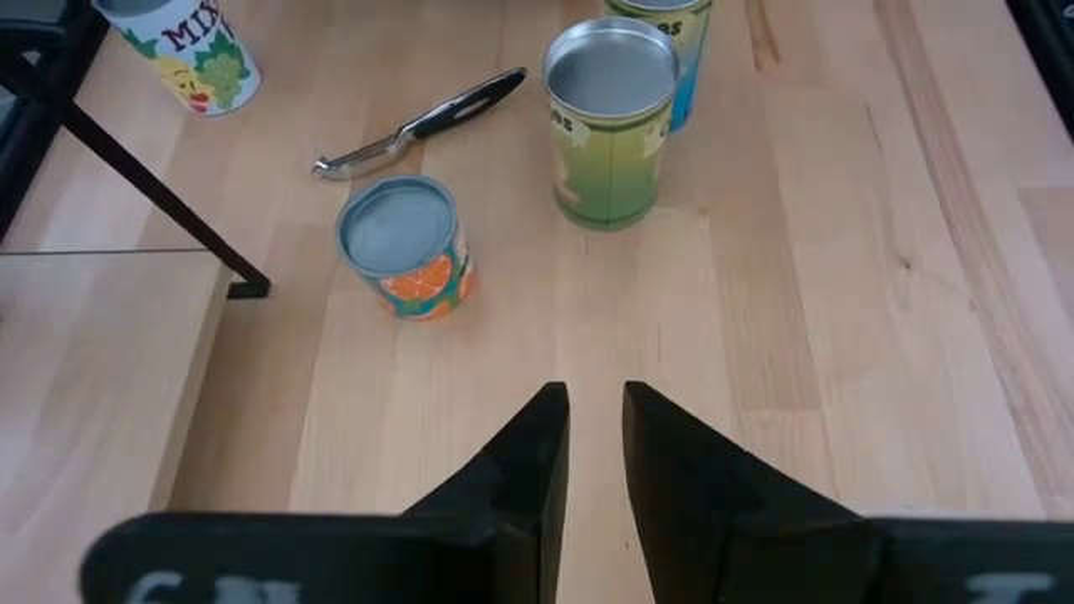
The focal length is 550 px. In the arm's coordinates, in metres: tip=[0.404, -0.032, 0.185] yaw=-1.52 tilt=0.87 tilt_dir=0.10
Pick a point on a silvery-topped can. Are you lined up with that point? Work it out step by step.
Silvery-topped can: at (177, 32)
Spot straight below the gripper: (583, 529)
Error right in the image ≈ -0.252 m
Error up in the image ≈ 0.288 m
Image right, in the arm's axes = (cos(yaw), sin(yaw)) = (cos(-1.52), sin(-1.52)) = (0.051, -0.999)
Image up, in the arm's axes = (-sin(yaw), cos(yaw)) = (0.999, 0.051)
Move = error right · image right + error up · image up = -0.252 · (0.051, -0.999) + 0.288 · (0.999, 0.051) = (0.275, 0.266) m
New position = tip + move = (0.404, -0.032) + (0.275, 0.266) = (0.679, 0.234) m
Distance to move = √(0.275² + 0.266²) = 0.383 m
Lined up (within 0.02 m)? 0.383 ≥ 0.02, so no
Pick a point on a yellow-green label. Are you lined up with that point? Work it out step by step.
Yellow-green label: at (606, 175)
Spot straight below the gripper: (583, 529)
Error right in the image ≈ 0.018 m
Error up in the image ≈ 0.168 m
Image right, in the arm's axes = (cos(yaw), sin(yaw)) = (cos(-1.52), sin(-1.52)) = (0.051, -0.999)
Image up, in the arm's axes = (-sin(yaw), cos(yaw)) = (0.999, 0.051)
Move = error right · image right + error up · image up = 0.018 · (0.051, -0.999) + 0.168 · (0.999, 0.051) = (0.169, -0.009) m
New position = tip + move = (0.404, -0.032) + (0.169, -0.009) = (0.573, -0.041) m
Distance to move = √(0.169² + (-0.009)²) = 0.169 m
Lined up (within 0.02 m)? 0.169 ≥ 0.02, so no
